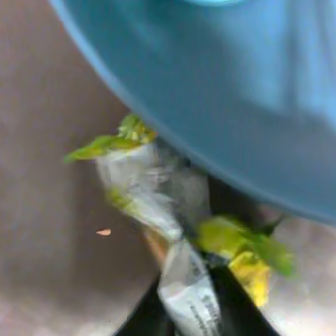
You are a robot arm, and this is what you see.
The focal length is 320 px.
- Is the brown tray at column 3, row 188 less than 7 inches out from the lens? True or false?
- true
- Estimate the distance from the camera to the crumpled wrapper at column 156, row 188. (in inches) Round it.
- 4 inches
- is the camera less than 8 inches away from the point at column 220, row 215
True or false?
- true
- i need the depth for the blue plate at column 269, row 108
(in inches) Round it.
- 5 inches
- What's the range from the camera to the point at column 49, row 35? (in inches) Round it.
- 5 inches
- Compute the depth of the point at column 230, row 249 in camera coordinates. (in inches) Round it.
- 4 inches
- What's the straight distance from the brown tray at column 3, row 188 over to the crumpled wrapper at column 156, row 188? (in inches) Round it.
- 2 inches
